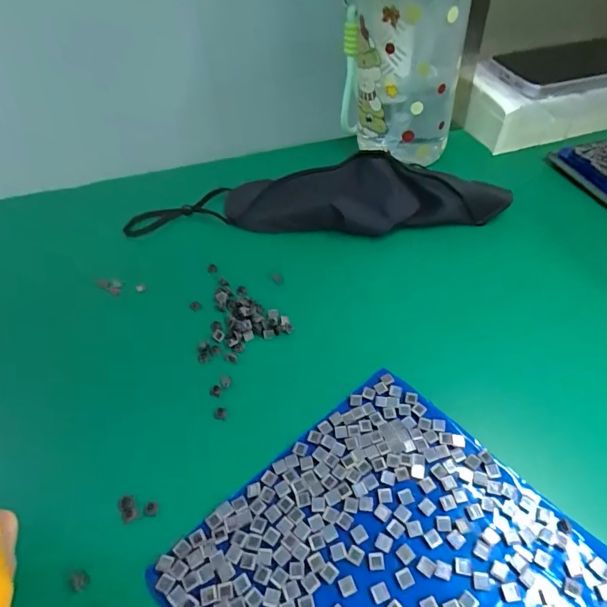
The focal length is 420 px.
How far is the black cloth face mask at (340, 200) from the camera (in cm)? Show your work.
Edge pixels: (137, 215), (501, 213)
Actual span ≈ 28.3 cm
Apparent span = √((501 − 137)² + (215 − 213)²) = 364 px
Depth = focal length × actual span ÷ apparent span = 420 × 28.3 ÷ 364 = 32.7 cm
